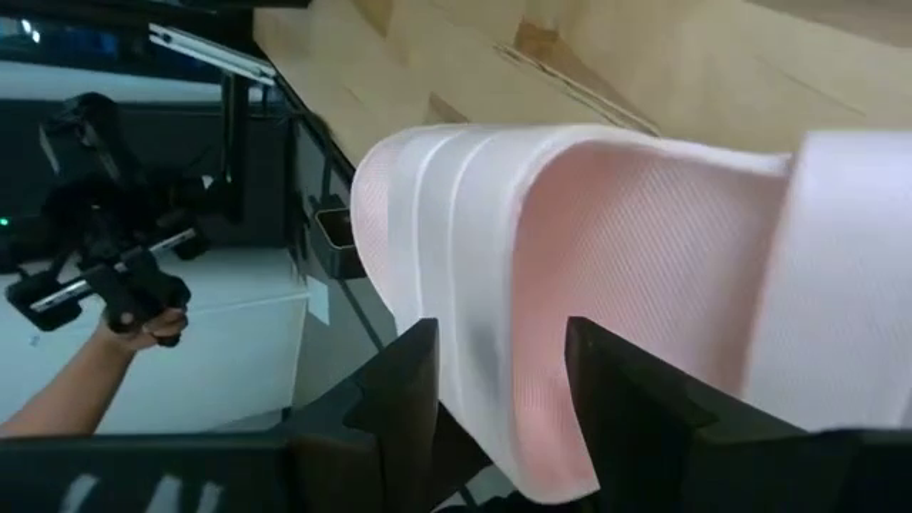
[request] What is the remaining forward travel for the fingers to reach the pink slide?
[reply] 0.007 m
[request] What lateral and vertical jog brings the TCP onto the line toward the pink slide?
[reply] Left by 0.007 m; up by 0.016 m
